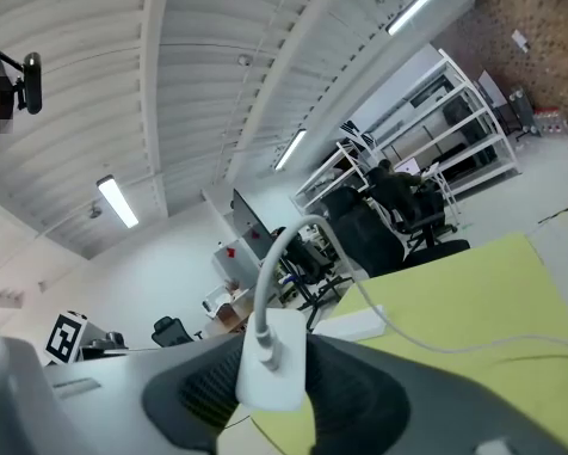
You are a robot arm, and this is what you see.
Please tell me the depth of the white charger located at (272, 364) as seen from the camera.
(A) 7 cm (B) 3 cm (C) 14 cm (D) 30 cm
(A) 7 cm
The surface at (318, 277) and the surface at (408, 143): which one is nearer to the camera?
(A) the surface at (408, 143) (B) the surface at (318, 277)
(B) the surface at (318, 277)
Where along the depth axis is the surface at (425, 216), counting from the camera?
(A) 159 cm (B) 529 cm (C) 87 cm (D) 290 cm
(A) 159 cm
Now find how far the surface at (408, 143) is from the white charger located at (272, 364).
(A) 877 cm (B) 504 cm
(B) 504 cm
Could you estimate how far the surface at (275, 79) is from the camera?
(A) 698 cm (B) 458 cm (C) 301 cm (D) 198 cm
(D) 198 cm
